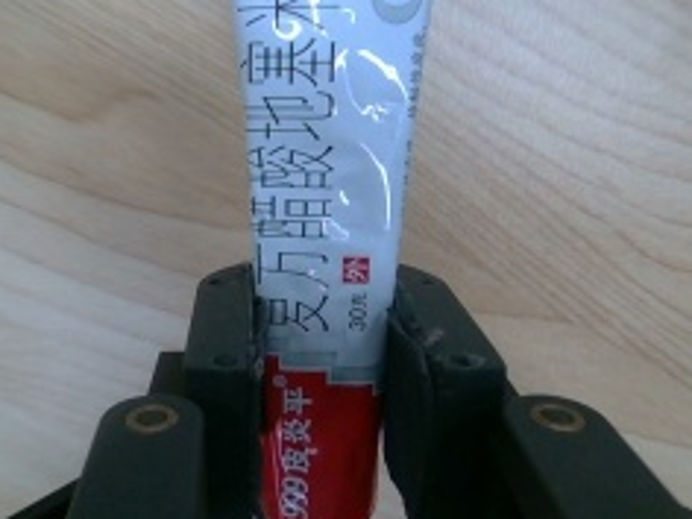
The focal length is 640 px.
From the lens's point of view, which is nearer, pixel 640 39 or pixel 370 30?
pixel 370 30

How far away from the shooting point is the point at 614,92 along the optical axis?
0.465 ft

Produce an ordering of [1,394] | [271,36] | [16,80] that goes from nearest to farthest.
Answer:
[271,36]
[16,80]
[1,394]

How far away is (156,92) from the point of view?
5.18 inches

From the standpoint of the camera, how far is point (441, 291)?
0.326 ft

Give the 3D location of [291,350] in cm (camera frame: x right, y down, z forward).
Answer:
(-0.8, 1.3, 9.0)

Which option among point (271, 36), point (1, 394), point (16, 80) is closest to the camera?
point (271, 36)

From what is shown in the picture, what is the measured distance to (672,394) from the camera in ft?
0.541

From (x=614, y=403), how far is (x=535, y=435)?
0.341 feet

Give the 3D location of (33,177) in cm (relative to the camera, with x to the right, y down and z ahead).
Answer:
(-6.9, -1.8, 13.4)

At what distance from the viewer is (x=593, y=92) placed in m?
0.141

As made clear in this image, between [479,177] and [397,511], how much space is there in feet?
0.292

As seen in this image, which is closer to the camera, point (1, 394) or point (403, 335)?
point (403, 335)

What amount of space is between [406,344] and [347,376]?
11 mm

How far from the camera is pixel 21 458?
0.153 meters

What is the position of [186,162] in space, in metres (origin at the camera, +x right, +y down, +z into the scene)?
(-0.035, -0.021, 0.136)

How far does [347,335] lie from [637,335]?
0.098 m

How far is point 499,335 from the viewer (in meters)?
0.156

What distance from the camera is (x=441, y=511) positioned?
8.1 centimetres

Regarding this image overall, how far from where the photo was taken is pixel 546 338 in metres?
0.157

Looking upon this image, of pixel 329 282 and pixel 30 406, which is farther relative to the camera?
pixel 30 406

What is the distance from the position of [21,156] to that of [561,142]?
11.7 cm

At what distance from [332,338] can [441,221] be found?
64mm
